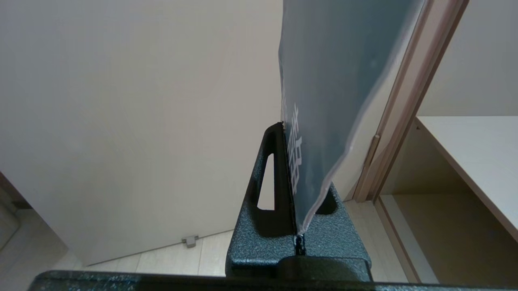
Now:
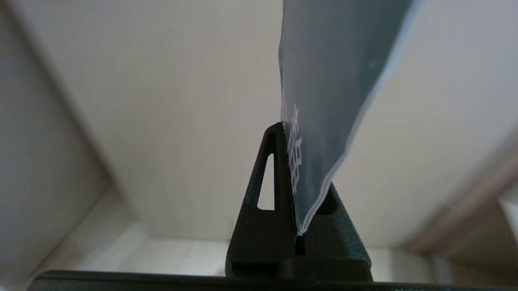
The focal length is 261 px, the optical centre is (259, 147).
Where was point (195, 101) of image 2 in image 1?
[98, 45]
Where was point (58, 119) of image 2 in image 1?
out of view
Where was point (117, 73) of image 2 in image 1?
out of view
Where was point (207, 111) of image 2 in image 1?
[115, 57]
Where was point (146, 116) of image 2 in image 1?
[41, 75]
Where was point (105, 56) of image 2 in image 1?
out of view
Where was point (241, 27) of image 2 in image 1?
out of view
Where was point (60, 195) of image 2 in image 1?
out of view
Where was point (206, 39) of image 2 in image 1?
out of view
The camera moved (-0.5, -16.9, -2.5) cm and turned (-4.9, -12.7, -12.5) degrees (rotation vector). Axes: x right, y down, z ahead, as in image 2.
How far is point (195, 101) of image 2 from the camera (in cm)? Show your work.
Match in image 1: (98, 45)
Lens distortion: small
With the camera's turn undone = (98, 45) rotated by (4.9, 12.7, 12.5) degrees = (190, 4)
Shift in y = 4 - 101 = -97 px
Pixels from centre = 4 - 147 = -143 px
Depth = (focal length × move down - pixels from centre × move ahead) / shift = (261 × (-16.9) - (-143) × (-2.5)) / (-97) = (-4410.9 - 357.5) / (-97) = -4768.4 / (-97) = 49.2 cm
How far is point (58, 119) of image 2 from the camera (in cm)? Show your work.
Match in image 1: out of view, so can't triangulate
Depth by eye ≈ 85.6 cm
